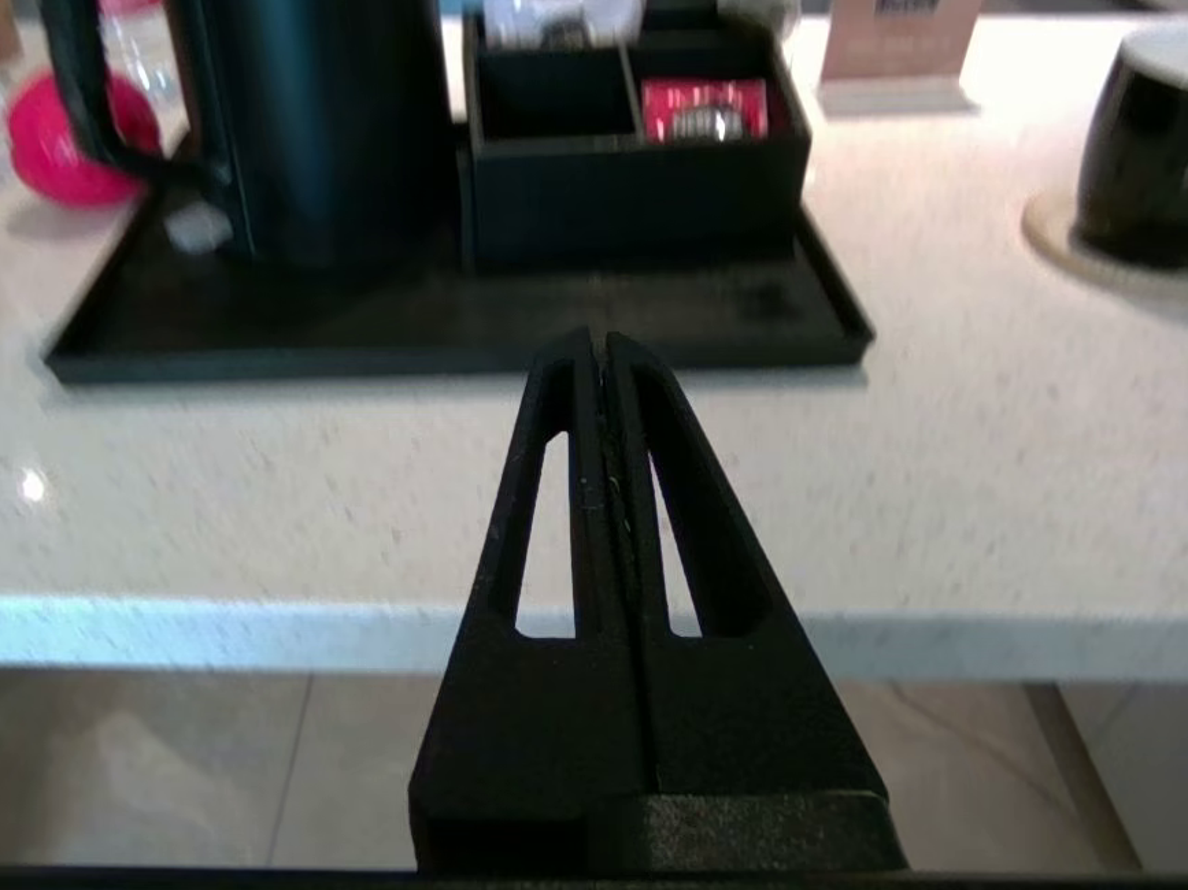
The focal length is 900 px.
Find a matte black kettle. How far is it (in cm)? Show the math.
Position in the image: (329, 84)
Endpoints: (59, 92), (446, 92)
Size in pixels = 446 − 59 = 387 px
Physical size ≈ 17.1 cm
Depth = focal length × physical size ÷ size in pixels = 900 × 17.1 ÷ 387 = 39.8 cm
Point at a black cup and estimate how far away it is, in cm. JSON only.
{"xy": [1179, 137], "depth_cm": 39.6}
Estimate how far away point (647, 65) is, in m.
0.48
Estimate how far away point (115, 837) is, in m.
1.11
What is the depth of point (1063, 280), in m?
0.42
